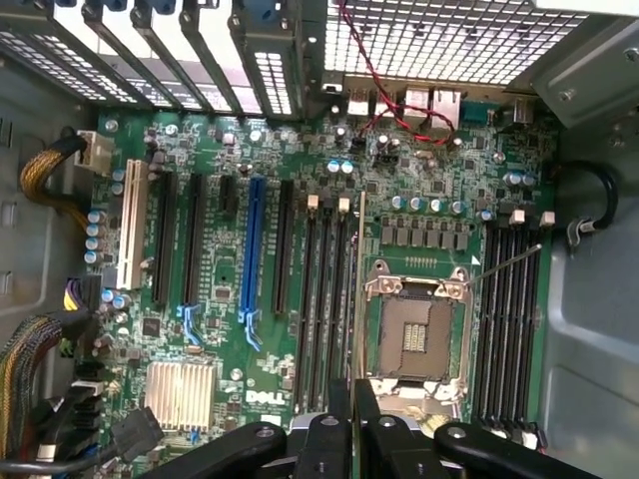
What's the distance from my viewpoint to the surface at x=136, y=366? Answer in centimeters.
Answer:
It's about 27.2 centimetres away.
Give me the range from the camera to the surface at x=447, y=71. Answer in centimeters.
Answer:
Its depth is about 22.5 centimetres.
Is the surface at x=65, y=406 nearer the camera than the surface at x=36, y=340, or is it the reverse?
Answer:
The surface at x=36, y=340 is in front.
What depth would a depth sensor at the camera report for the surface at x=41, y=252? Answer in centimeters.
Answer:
Looks like 23.8 centimetres.
